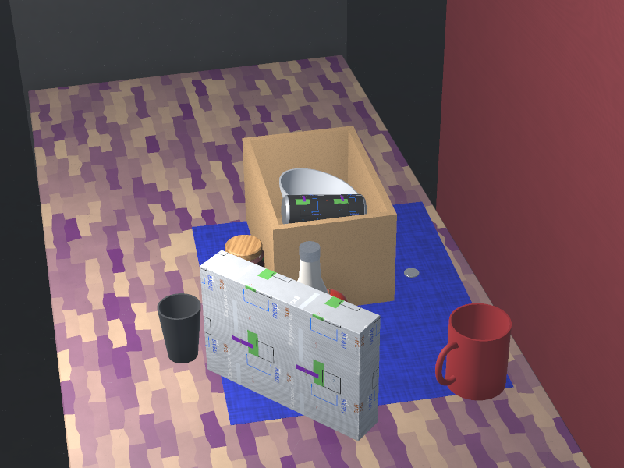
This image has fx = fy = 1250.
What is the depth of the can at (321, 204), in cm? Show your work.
True size ≈ 13.9 cm
Edges: (281, 210), (365, 199)
Apparent size = sqrt((365 - 281)^2 + (210 - 199)^2) = 85 px
Depth = focal length * true size / apparent size = 1250 * 13.9 / 85 = 204.4 cm
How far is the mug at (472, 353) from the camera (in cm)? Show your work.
True size ≈ 14.2 cm
Edges: (468, 398), (477, 304)
Apparent size = sqrt((477 - 468)^2 + (398 - 304)^2) = 94 px
Depth = focal length * true size / apparent size = 1250 * 14.2 / 94 = 188.8 cm
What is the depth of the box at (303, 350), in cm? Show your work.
True size ≈ 28.9 cm
Edges: (203, 309), (379, 382)
Apparent size = sqrt((379 - 203)^2 + (382 - 309)^2) = 191 px
Depth = focal length * true size / apparent size = 1250 * 28.9 / 191 = 189.1 cm
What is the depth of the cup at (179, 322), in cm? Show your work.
True size ≈ 10.8 cm
Edges: (179, 293), (179, 363)
Apparent size = 363 - 293 = 70 px
Depth = focal length * true size / apparent size = 1250 * 10.8 / 70 = 192.9 cm
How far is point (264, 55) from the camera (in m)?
2.812
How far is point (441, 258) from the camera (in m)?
2.171
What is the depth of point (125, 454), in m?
1.773
